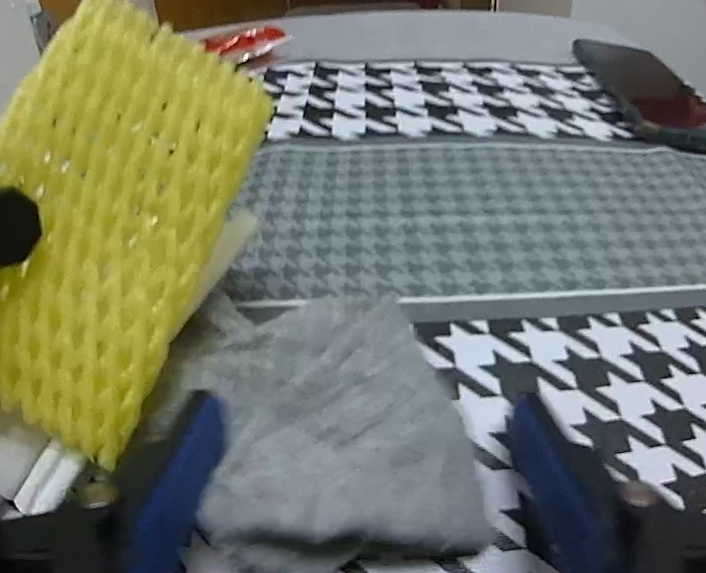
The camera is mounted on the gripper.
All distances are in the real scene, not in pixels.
The distance from the point at x=490, y=66 to the point at x=507, y=122 is 91 millimetres.
Relative to the point at x=626, y=532, the point at x=615, y=146 is further back by 163 millimetres.
The range from the camera to the point at x=507, y=122 is 246 millimetres.
Measured point to point, the point at x=26, y=201 and the point at x=615, y=146 are 264 millimetres apart.
The distance between the lens and the point at x=402, y=221 is 191 millimetres.
